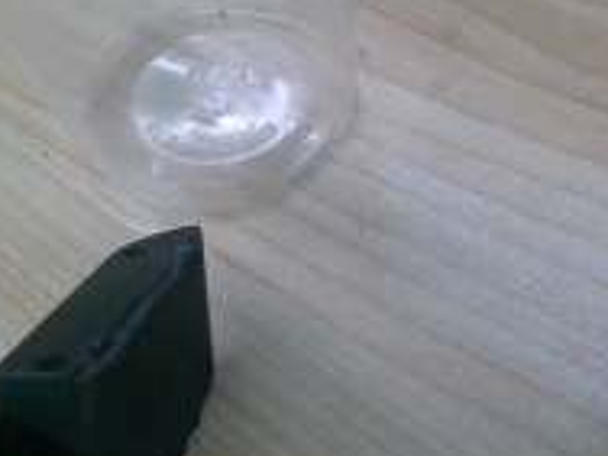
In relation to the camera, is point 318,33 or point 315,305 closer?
point 315,305

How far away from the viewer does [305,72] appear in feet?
0.427

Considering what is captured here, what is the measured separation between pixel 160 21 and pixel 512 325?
9.0 cm

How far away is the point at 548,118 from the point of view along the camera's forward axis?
0.121m

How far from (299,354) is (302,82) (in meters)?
0.051

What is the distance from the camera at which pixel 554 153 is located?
118 millimetres

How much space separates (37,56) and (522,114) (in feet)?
0.303

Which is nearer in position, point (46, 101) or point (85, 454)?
point (85, 454)

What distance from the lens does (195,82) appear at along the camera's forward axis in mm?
131

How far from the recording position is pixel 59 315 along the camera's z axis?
7.1 centimetres

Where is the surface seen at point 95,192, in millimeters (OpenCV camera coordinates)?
(-35, -6, 124)

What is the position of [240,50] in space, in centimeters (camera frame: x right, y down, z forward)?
(-1.1, -3.3, 13.4)

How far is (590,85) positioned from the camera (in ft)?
0.407

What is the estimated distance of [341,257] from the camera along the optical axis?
4.46 inches

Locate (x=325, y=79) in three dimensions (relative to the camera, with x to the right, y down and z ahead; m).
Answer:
(0.004, -0.027, 0.129)

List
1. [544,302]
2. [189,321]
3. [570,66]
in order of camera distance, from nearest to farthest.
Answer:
[189,321], [544,302], [570,66]

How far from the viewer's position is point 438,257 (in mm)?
111

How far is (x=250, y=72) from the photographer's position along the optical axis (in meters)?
0.131

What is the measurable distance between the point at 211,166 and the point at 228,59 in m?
0.024

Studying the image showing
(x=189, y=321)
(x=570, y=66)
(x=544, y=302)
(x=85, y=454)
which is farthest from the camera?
(x=570, y=66)

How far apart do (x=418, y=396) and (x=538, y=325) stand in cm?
2.1

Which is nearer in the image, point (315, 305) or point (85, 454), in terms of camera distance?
point (85, 454)

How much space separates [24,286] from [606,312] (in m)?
0.091
